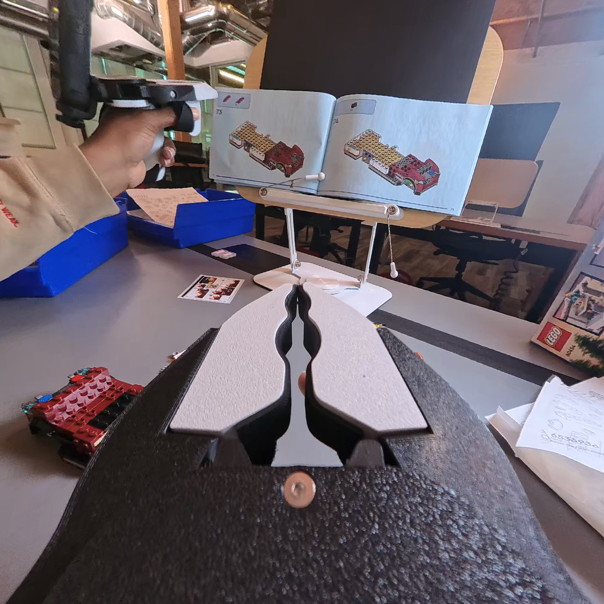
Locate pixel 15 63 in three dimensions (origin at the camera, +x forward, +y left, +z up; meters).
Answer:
(4.855, 5.267, 4.382)

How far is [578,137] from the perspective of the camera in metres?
3.332

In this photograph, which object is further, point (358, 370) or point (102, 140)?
point (102, 140)

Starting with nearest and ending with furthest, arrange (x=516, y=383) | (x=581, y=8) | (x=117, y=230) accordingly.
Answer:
(x=516, y=383), (x=117, y=230), (x=581, y=8)

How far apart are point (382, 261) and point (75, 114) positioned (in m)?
3.107

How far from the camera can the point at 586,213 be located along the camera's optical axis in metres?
1.835

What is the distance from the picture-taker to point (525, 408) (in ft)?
0.869

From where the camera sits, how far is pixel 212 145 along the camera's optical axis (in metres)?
0.415

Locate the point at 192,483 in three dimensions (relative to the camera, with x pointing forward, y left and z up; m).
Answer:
(0.050, 0.021, -0.034)

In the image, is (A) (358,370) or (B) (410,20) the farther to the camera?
(B) (410,20)

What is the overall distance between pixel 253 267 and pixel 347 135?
30.0 cm

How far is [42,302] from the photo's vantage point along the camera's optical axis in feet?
1.215

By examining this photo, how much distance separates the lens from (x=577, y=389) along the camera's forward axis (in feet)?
0.964

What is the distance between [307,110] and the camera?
36.5cm

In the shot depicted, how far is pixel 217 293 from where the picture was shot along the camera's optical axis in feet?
1.444

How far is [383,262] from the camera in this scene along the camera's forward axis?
3.131 m

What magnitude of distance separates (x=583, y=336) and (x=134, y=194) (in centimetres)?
90.2

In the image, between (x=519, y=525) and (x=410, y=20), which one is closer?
(x=519, y=525)

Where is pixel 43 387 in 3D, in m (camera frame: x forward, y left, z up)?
(0.242, 0.237, -0.079)

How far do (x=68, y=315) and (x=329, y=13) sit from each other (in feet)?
1.739

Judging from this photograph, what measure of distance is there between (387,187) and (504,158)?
135.8 centimetres

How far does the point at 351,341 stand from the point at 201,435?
5.2 centimetres

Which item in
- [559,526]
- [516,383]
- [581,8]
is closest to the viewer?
[559,526]
